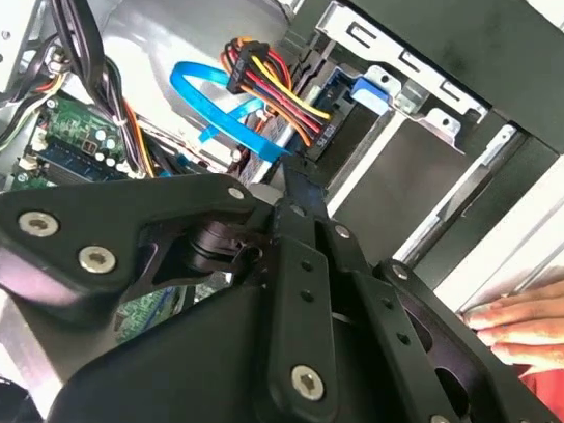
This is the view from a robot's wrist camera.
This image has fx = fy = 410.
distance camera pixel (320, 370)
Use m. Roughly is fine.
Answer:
0.07 metres.
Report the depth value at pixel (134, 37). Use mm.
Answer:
Roughly 310 millimetres from the viewpoint.
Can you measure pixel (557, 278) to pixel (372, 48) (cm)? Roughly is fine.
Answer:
It's about 40 centimetres.
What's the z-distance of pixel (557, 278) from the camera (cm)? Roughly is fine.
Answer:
It's about 44 centimetres away.
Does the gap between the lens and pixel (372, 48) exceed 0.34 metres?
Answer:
no
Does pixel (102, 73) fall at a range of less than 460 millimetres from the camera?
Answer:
yes
